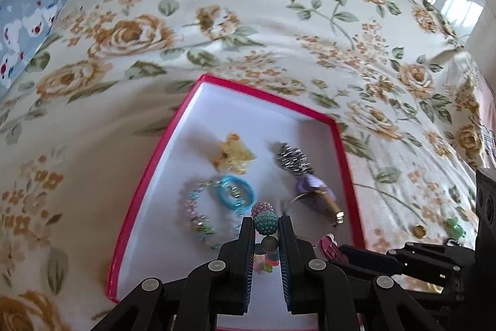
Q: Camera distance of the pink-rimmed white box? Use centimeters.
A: Its depth is about 22.1 centimeters.
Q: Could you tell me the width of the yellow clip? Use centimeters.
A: Around 4.0 centimeters across.
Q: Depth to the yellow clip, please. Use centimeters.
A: 21.8 centimeters or so.
